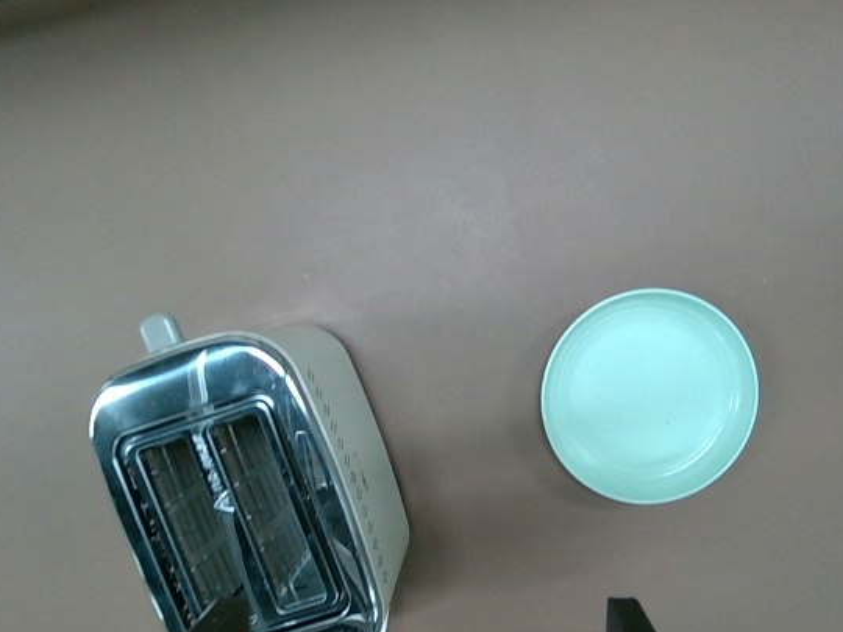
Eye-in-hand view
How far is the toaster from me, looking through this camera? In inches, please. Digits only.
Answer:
16.3
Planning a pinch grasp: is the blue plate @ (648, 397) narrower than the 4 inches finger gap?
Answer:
No
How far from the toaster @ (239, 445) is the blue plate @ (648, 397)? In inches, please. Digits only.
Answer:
14.3
